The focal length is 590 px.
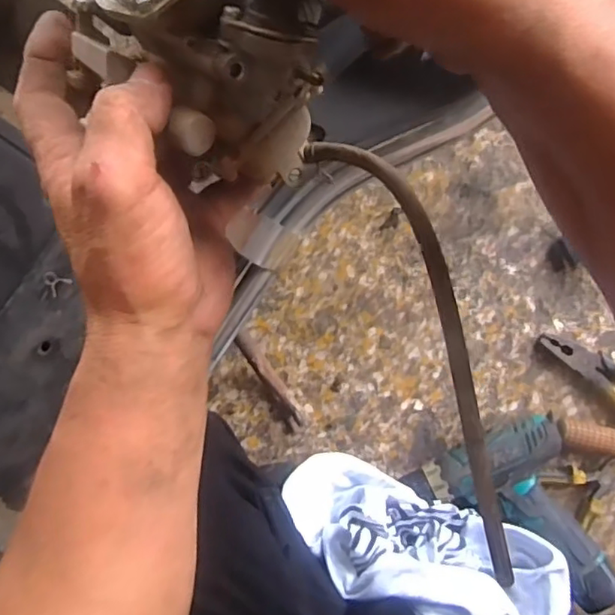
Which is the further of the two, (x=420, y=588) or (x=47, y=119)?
(x=420, y=588)

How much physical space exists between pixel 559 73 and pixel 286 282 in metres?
0.526

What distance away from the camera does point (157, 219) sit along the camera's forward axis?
0.216 metres

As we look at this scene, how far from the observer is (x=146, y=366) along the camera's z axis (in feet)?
0.765

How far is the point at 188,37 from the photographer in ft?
0.716

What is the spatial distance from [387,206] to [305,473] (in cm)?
32.1

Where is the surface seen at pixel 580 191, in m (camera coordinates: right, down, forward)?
(0.092, -0.039, 0.201)

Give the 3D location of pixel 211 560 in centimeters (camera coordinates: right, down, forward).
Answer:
(-5.1, 13.5, 31.2)

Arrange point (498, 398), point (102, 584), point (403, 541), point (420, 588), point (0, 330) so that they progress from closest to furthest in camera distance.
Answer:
point (102, 584)
point (0, 330)
point (420, 588)
point (403, 541)
point (498, 398)

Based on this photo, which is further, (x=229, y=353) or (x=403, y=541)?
(x=229, y=353)

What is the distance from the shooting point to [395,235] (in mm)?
682

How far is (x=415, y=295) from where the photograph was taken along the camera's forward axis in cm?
67.6

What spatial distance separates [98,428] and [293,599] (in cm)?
21.1

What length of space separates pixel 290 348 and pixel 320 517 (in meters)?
0.190

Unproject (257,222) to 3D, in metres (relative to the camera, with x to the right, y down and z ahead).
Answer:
(-0.037, -0.062, 0.428)

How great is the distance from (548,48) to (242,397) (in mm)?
558

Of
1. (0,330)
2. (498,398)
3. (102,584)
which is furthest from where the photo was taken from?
(498,398)

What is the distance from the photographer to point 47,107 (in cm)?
25.2

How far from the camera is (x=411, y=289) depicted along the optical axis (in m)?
0.677

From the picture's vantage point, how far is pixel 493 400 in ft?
2.183

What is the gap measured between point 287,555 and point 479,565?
0.313m

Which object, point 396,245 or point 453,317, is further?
point 396,245

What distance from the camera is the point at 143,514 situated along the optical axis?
0.246m
